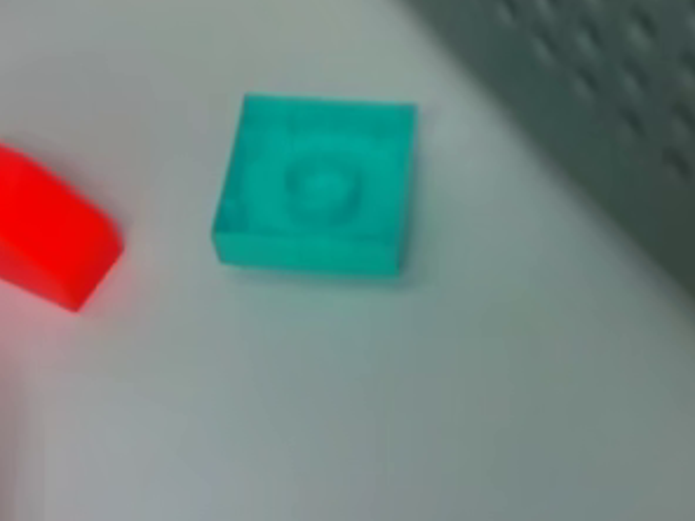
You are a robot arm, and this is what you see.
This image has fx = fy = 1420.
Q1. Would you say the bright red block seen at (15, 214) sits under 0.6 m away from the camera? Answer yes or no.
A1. Yes.

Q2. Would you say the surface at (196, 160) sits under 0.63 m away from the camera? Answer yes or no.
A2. Yes.

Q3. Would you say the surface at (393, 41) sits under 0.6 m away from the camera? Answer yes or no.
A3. Yes.

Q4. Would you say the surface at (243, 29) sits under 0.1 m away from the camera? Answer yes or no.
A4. No.

